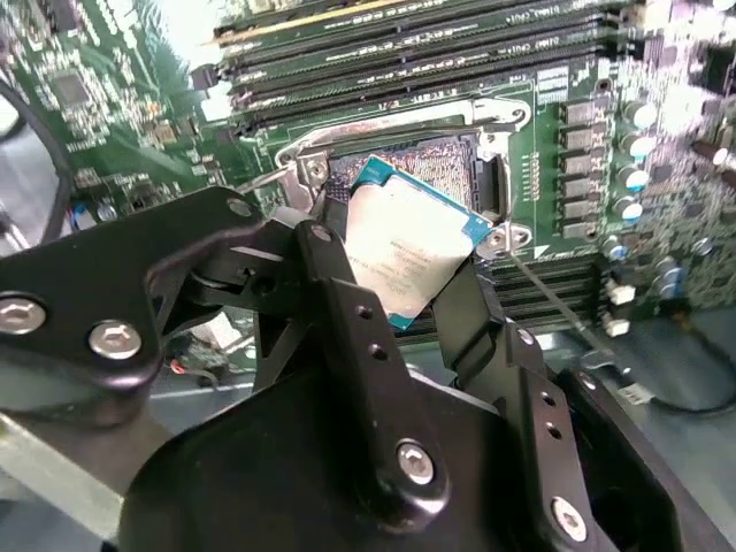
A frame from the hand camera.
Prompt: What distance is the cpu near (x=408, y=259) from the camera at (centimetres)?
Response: 15 cm.

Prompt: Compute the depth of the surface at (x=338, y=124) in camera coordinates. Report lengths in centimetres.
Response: 18 cm.

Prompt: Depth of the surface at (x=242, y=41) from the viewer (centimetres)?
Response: 16 cm.

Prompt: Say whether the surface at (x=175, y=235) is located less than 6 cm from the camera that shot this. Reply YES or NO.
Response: NO.

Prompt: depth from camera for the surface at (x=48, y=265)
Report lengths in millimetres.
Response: 67 mm.

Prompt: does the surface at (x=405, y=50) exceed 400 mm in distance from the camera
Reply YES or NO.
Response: NO.

